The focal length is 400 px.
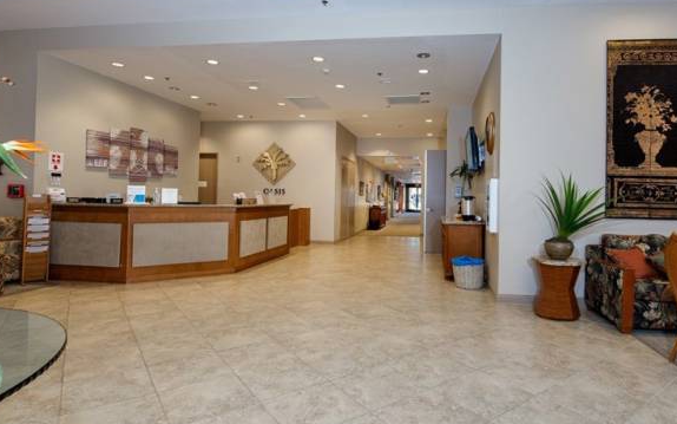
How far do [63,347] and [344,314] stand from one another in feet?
9.35

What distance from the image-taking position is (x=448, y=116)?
27.0 ft

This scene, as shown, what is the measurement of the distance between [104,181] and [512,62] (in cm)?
643

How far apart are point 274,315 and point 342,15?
3589 mm

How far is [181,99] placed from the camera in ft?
26.9

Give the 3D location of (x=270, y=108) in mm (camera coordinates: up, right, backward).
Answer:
(2277, -1471, -8693)

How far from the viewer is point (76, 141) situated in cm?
621

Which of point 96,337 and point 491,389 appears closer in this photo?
point 491,389

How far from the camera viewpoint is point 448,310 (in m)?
4.31

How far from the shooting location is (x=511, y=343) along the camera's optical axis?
3.36 meters

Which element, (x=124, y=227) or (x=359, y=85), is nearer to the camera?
(x=124, y=227)

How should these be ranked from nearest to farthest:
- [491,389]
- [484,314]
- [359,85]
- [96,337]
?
[491,389] < [96,337] < [484,314] < [359,85]

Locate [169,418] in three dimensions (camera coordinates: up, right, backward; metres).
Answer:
(-1.08, -0.89, -2.20)

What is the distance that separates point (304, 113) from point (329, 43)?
4257 millimetres

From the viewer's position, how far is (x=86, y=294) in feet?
15.7

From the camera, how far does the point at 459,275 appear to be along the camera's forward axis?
5.36m

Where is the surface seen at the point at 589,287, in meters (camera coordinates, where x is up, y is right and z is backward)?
(-0.80, 2.68, -4.34)

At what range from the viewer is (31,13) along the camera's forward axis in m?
5.13

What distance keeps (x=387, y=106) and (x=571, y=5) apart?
4.19 m

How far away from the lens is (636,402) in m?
2.42

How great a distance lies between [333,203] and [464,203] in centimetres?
419

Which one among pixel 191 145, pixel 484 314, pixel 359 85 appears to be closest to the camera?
pixel 484 314
